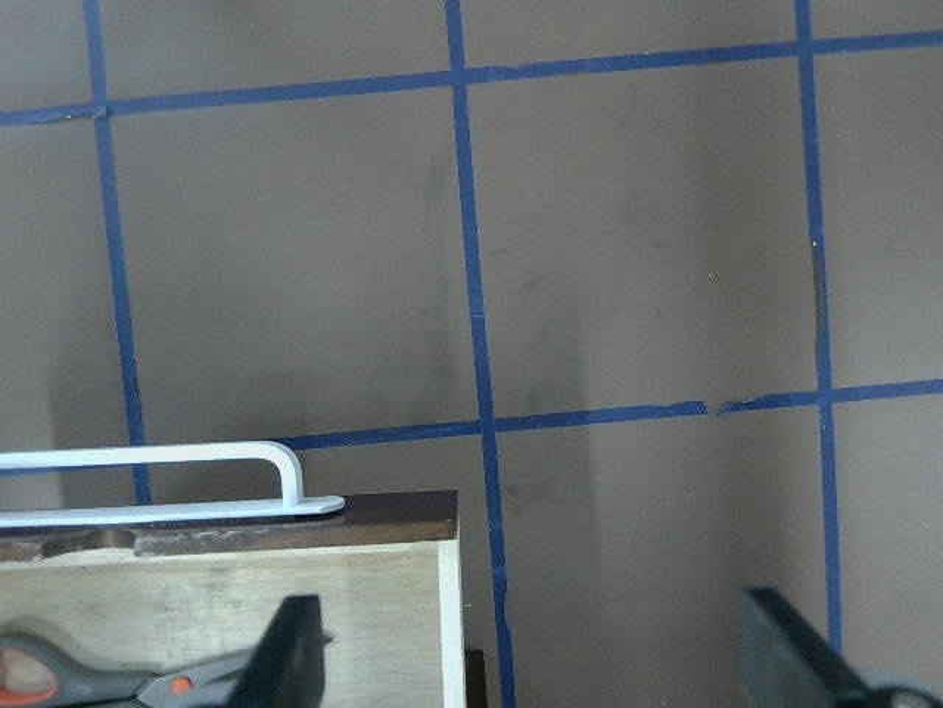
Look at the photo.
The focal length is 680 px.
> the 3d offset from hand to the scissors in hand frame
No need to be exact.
About 225 mm to the left, 131 mm down and 185 mm forward.
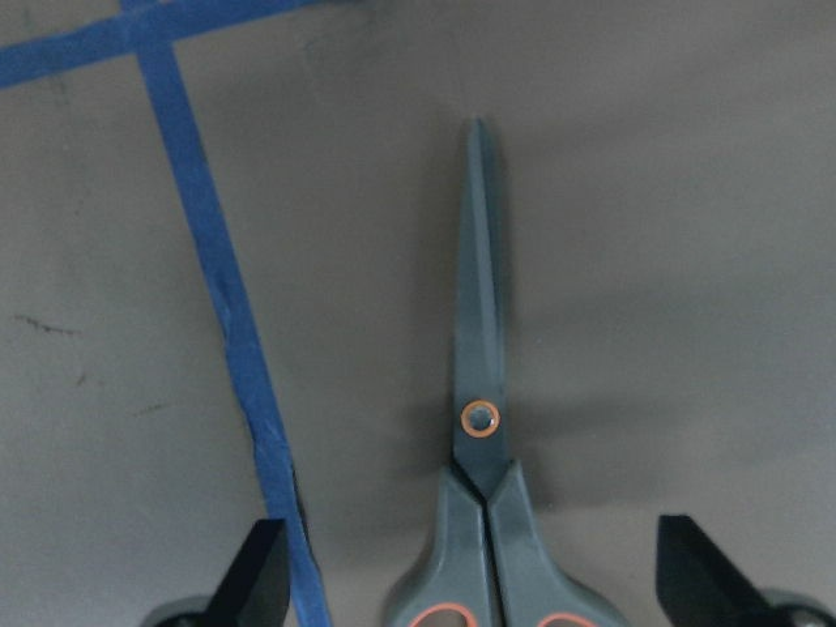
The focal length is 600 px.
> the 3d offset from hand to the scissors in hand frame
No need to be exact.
About 7 mm to the right, 19 mm down and 14 mm forward.
